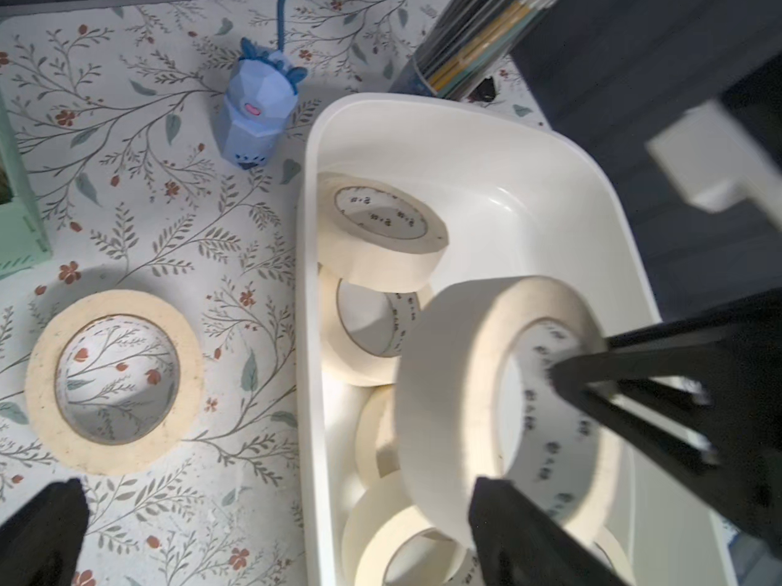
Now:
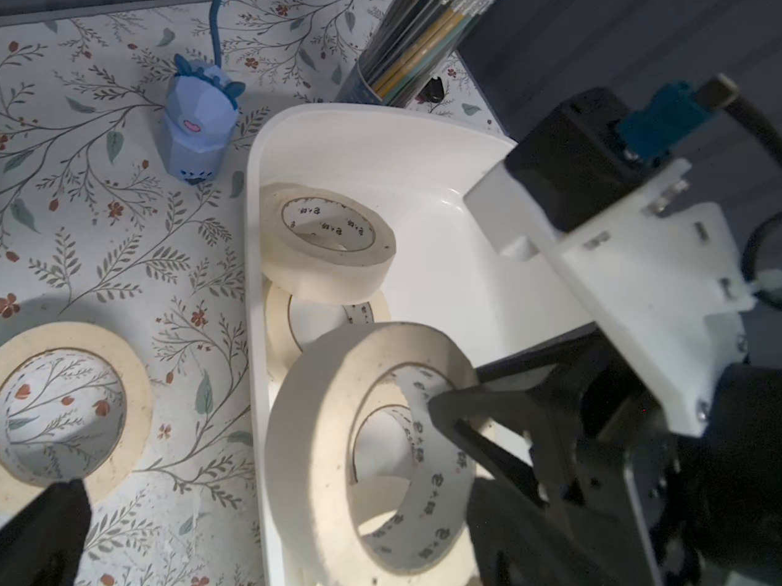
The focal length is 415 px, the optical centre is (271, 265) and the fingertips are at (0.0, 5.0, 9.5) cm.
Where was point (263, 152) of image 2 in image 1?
[321, 138]
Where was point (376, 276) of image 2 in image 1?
[427, 265]
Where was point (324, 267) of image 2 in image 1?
[377, 253]
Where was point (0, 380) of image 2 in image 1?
[65, 340]
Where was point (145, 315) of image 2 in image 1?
[196, 292]
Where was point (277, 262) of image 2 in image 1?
[330, 246]
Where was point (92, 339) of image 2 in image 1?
[149, 308]
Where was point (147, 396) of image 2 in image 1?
[198, 367]
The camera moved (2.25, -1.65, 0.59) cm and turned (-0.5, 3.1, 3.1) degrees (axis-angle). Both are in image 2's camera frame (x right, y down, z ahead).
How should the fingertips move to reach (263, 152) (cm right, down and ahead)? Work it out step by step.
Same point in image 1: (321, 138)
Lens distortion: small
Without the rotation = (321, 138) rotated by (0.5, -3.1, -3.1) degrees = (291, 133)
Disparity in x = 291 − 263 = 28 px
Pixels from centre = 291 − 271 = 20 px
Depth = (focal length × move right − pixels from centre × move ahead) / disparity = (415 × 2.25 − 20 × 0.59) / 28 = (933.75 − 11.8) / 28 = 921.95 / 28 = 32.9 cm
Right of the camera ≈ -0.6 cm
Down from the camera ≈ -8.4 cm
From the fingertips = (right, down, depth) − fingertips = (-0.6, -8.4, 32.9) − (0.0, 5.0, 9.5) = (-0.6, -13.4, 23.4) cm
Between the fingers? no
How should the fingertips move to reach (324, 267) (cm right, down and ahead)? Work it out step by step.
Same point in image 1: (377, 253)
Lens distortion: small
Without the rotation = (377, 253) rotated by (0.5, -3.1, -3.1) degrees = (353, 244)
Disparity in x = 353 − 324 = 29 px
Pixels from centre = 353 − 271 = 82 px
Depth = (focal length × move right − pixels from centre × move ahead) / disparity = (415 × 2.25 − 82 × 0.59) / 29 = (933.75 − 48.38) / 29 = 885.37 / 29 = 30.5 cm
Right of the camera = (x − centre x) × depth / focal length = (324 − 271) × 30.5 / 415 = 3.9 cm
Down from the camera = (y − centre y) × depth / focal length = (267 − 265) × 30.5 / 415 = 0.1 cm
From the fingertips = (right, down, depth) − fingertips = (3.9, 0.1, 30.5) − (0.0, 5.0, 9.5) = (3.9, -4.9, 21.0) cm
Between the fingers? no
